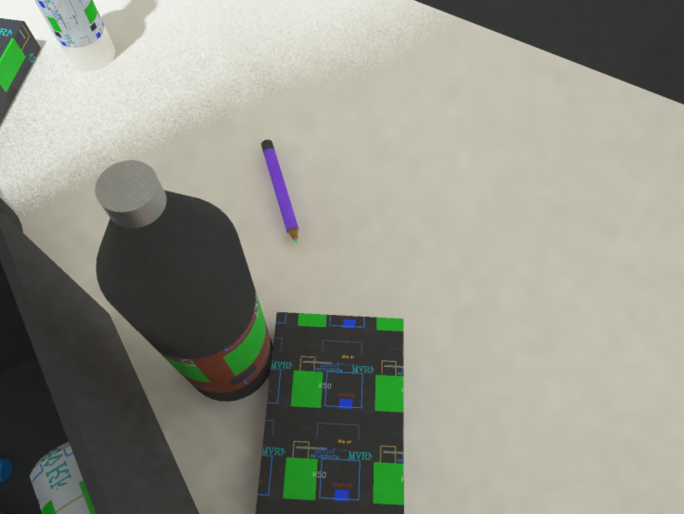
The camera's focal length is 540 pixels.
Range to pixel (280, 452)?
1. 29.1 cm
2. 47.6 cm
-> 2
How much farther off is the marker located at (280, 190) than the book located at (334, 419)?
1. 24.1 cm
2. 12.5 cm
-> 2
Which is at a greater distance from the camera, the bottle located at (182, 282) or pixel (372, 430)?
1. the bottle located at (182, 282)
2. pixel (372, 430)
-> 2
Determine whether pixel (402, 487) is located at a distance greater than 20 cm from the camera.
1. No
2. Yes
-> 2
